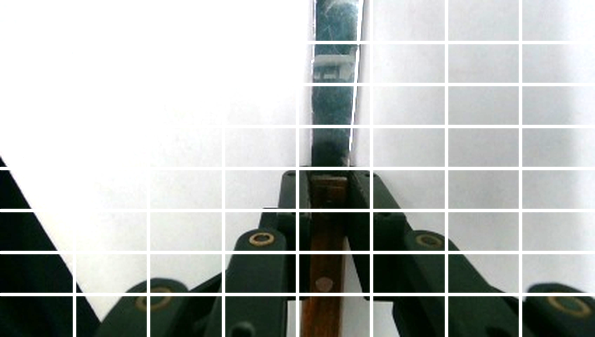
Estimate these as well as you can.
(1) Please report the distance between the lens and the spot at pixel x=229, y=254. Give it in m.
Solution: Roughly 0.11 m from the viewpoint.
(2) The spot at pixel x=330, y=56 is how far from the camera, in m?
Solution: Roughly 0.08 m.
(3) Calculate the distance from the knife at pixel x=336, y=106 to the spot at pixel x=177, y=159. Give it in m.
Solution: My estimate is 0.06 m.
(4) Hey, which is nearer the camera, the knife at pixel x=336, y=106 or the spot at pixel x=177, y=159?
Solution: The knife at pixel x=336, y=106.
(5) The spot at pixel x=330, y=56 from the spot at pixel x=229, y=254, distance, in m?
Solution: Just about 0.08 m.
